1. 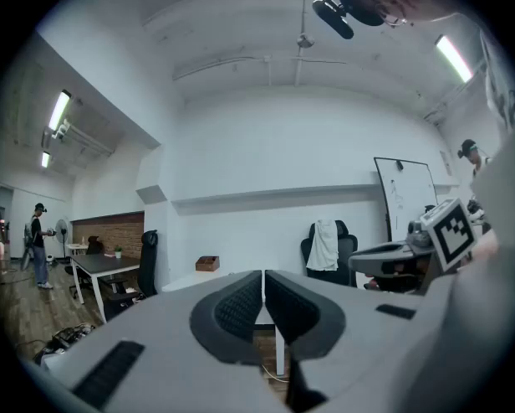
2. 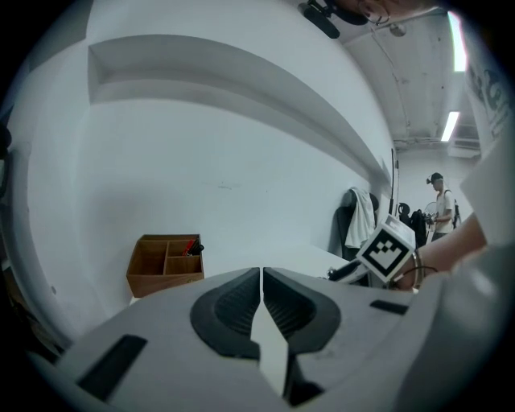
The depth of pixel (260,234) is 0.52 m.
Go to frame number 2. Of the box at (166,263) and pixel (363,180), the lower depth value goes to the box at (166,263).
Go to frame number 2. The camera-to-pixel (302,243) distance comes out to 0.67 m.
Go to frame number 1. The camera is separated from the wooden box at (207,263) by 1.12 m.
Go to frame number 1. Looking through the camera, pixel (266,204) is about 1.32 m away.
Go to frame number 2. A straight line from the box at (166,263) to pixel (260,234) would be 0.36 m long.
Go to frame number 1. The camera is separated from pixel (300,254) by 1.20 m.
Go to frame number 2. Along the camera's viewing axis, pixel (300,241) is 0.66 m out.
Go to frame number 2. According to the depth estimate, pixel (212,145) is 0.39 m from the camera.
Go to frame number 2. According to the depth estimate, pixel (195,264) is 0.30 m from the camera.
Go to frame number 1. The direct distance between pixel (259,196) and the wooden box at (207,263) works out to 0.87 m.
